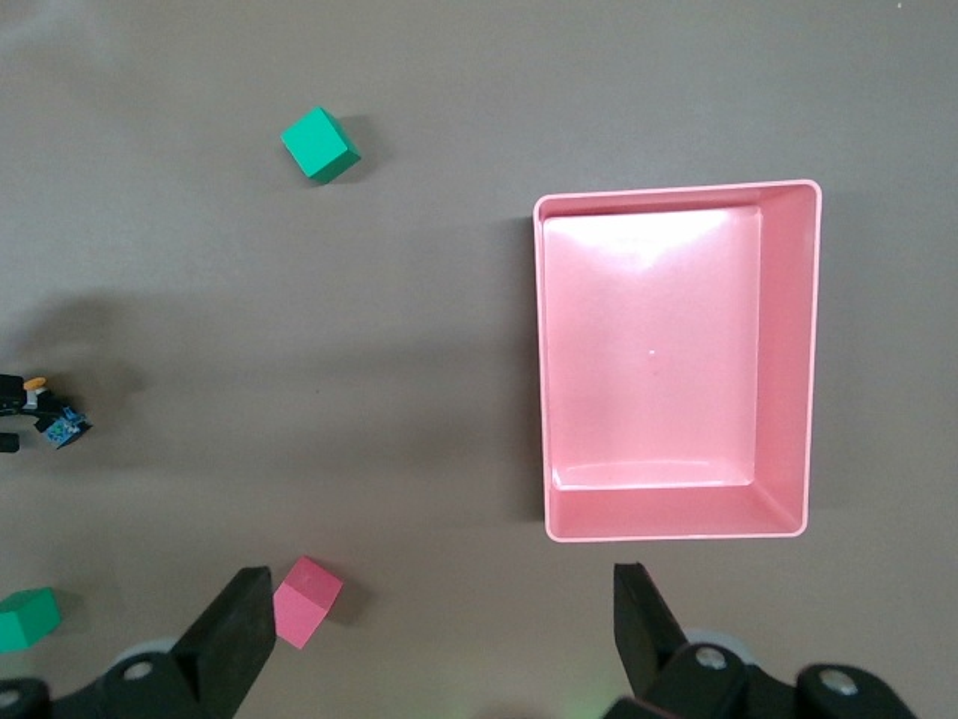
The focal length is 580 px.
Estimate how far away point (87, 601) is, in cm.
72.6
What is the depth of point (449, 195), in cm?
60.2
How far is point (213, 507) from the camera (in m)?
0.69
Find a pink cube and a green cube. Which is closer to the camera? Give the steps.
Pink cube: pixel (307, 592), depth: about 63.9 cm
Green cube: pixel (318, 143), depth: about 55.4 cm
Comparison: 55.4 < 63.9
Closer to the camera: green cube
